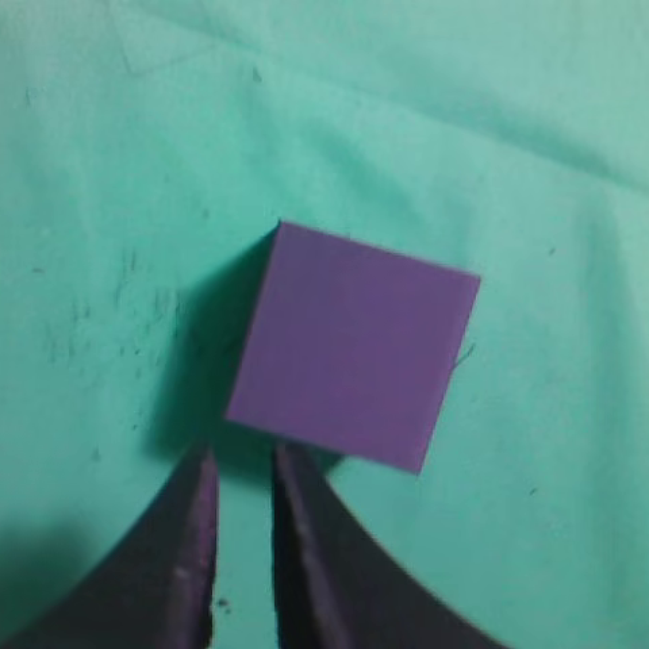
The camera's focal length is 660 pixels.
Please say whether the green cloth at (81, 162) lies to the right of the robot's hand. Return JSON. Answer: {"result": false}
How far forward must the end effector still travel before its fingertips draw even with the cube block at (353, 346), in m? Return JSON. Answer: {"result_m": 0.055}
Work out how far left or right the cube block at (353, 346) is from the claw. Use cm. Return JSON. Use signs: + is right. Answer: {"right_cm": 3.2}
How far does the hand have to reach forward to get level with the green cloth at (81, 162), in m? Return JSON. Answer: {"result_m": 0.124}
